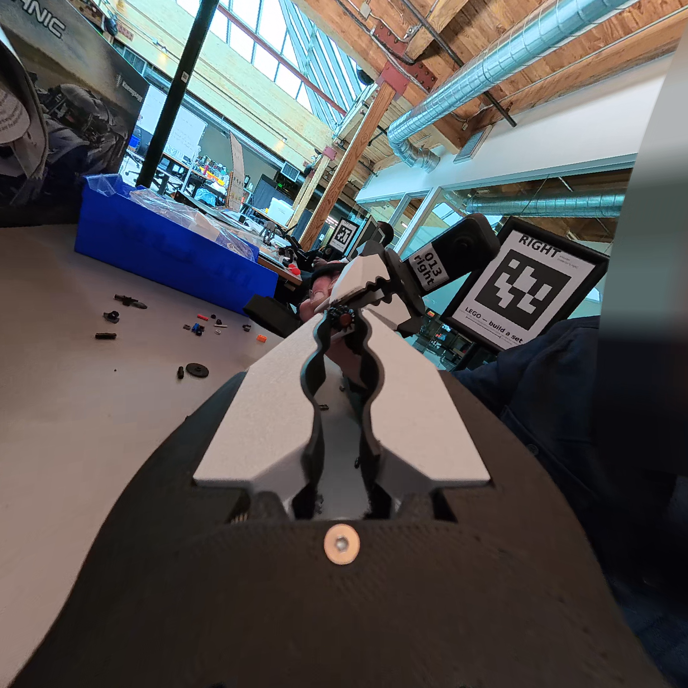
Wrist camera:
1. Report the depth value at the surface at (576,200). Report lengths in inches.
About 115.6 inches
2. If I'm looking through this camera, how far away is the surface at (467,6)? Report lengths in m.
About 2.747 metres
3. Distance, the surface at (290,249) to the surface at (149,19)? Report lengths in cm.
About 581.4 centimetres
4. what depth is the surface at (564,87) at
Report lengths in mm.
About 2693 millimetres
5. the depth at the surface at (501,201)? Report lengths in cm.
About 375.9 centimetres
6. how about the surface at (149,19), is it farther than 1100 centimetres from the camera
No
